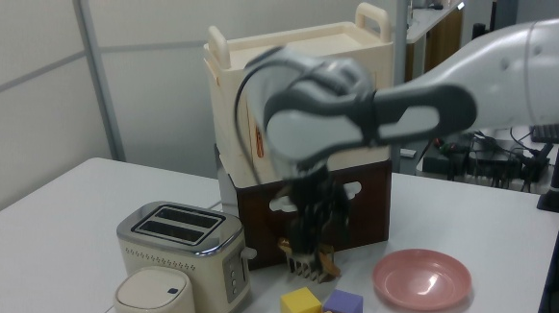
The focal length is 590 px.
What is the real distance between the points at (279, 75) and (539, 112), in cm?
33.5
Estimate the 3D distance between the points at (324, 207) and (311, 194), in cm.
5.8
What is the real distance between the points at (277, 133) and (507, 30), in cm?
27.7
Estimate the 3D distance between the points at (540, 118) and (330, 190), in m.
0.340
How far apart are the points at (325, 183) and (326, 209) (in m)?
0.062
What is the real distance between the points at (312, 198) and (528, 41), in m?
0.376
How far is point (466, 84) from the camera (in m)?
0.619
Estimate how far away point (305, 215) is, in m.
0.905
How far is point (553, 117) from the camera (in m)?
0.614
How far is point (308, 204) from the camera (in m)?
0.894
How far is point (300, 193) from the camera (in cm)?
88.6
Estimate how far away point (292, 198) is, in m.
0.902
